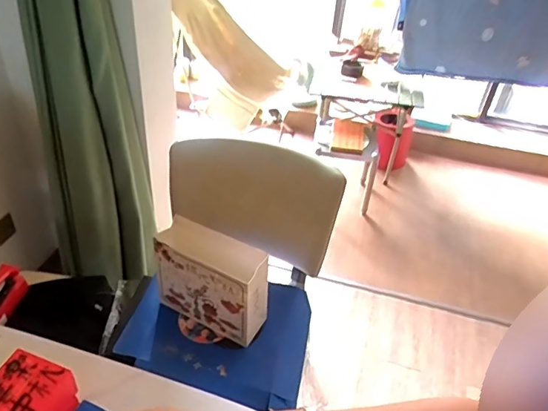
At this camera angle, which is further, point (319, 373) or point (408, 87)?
point (408, 87)

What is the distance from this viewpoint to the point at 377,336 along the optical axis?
67.90 inches

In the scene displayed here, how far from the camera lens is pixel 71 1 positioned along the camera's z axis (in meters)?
1.160

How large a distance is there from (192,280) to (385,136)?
1445 millimetres

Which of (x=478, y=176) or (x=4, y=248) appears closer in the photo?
(x=4, y=248)

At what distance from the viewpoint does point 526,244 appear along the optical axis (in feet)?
6.766

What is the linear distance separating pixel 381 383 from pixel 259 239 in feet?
2.400

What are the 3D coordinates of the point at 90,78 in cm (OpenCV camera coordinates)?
(-50.6, -35.2, 127.9)

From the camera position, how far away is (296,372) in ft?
3.540

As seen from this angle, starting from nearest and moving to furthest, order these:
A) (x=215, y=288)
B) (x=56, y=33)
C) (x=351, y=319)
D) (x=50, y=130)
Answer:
(x=215, y=288)
(x=56, y=33)
(x=50, y=130)
(x=351, y=319)

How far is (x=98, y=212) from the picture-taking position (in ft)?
4.929

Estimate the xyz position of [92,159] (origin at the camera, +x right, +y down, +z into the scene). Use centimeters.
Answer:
(-55.2, -13.9, 140.7)

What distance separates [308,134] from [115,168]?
5.492ft

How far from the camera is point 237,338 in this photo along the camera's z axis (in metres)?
1.102

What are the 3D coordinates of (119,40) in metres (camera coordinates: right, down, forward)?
(-0.434, -0.465, 1.309)

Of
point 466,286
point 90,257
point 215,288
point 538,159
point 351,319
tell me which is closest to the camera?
point 215,288

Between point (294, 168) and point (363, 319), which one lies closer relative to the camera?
point (294, 168)

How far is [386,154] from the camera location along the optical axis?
2.242m

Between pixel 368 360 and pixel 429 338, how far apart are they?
0.240 meters

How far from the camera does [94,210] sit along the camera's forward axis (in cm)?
149.4

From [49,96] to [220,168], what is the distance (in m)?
0.560

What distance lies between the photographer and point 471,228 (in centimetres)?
210.6

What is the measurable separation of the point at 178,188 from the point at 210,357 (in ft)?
1.435
